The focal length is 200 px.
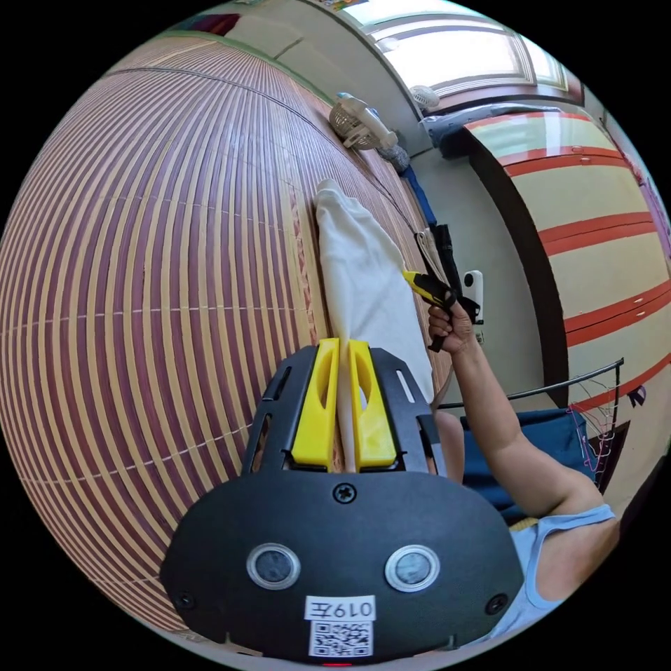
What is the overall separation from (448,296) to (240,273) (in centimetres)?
33.1

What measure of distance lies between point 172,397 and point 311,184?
298 mm

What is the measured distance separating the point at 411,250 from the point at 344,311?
619 mm

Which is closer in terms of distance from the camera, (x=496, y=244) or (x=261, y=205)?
(x=261, y=205)

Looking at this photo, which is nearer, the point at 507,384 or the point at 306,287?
the point at 306,287

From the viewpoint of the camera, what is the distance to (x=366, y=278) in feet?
0.85

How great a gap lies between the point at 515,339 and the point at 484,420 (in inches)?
56.25

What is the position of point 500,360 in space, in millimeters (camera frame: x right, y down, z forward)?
(1347, 198, 1260)

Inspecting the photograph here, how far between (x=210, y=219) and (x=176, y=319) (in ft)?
0.27

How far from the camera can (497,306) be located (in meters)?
1.24

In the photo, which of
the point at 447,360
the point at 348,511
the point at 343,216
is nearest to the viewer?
the point at 348,511

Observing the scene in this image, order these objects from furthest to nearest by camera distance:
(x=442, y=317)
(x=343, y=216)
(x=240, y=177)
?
1. (x=442, y=317)
2. (x=343, y=216)
3. (x=240, y=177)

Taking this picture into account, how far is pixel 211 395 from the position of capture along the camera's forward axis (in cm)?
10.2

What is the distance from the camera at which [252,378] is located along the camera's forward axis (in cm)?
12.7

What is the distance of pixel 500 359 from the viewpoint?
125.5 cm

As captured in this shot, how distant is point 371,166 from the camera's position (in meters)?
0.66

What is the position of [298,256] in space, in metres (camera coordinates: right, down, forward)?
(-0.037, -0.079, 0.187)

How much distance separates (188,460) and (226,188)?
0.20m

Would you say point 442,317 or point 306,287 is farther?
point 442,317

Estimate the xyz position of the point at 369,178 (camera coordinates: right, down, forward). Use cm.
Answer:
(11.5, -54.2, 54.8)

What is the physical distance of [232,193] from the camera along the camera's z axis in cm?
13.2

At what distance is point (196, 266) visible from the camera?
10.6 centimetres

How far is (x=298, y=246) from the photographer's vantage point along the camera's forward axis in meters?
0.19
